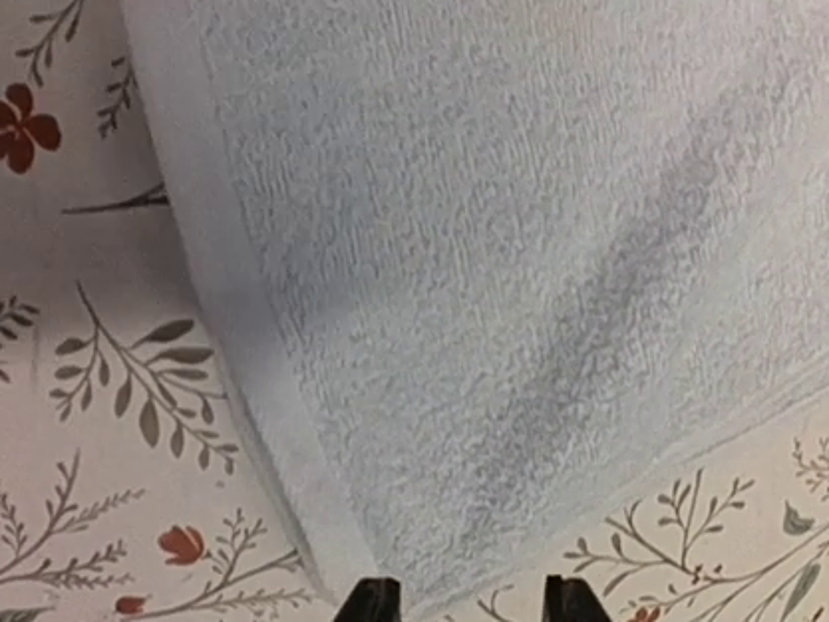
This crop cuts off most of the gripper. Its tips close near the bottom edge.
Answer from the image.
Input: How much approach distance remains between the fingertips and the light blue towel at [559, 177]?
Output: 3.5 inches.
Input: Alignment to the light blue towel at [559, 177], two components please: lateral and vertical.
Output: Right by 0.8 inches, then up by 1.5 inches.
